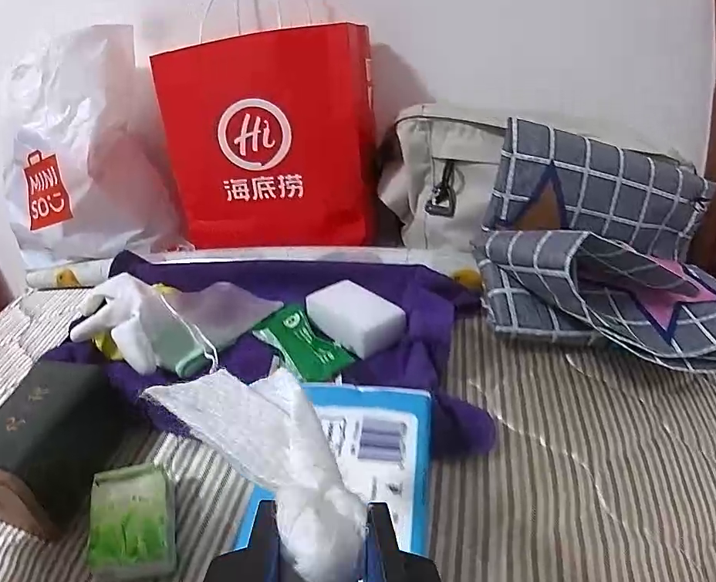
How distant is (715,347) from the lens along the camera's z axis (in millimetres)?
308

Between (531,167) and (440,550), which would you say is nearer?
(440,550)

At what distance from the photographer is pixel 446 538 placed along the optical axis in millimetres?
252

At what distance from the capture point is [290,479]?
0.114 m

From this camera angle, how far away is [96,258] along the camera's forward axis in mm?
553

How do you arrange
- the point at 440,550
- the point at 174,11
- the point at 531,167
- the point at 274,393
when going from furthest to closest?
the point at 174,11, the point at 531,167, the point at 440,550, the point at 274,393

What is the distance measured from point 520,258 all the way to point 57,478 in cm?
37.9

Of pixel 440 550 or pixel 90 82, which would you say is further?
pixel 90 82

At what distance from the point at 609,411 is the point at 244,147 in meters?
0.452

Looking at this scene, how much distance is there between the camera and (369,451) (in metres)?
0.239

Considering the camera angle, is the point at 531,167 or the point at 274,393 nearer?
the point at 274,393

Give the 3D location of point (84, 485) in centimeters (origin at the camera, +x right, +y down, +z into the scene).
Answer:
(-19.5, 13.0, 27.6)

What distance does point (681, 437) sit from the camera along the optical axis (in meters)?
0.311

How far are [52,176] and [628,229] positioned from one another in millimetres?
668

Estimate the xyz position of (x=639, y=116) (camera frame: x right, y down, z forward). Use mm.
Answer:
(377, -256, 536)

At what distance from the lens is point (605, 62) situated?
51.2 centimetres

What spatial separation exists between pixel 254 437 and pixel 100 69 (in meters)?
0.542

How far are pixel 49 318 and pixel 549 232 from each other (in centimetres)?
55.7

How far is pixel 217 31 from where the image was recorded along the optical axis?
55.4 centimetres

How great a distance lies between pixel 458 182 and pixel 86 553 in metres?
0.479

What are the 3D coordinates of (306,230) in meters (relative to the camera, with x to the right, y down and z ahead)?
(-0.059, -0.072, 0.555)

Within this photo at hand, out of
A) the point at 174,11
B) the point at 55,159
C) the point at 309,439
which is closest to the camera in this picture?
the point at 309,439

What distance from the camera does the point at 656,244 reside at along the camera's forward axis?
1.533ft
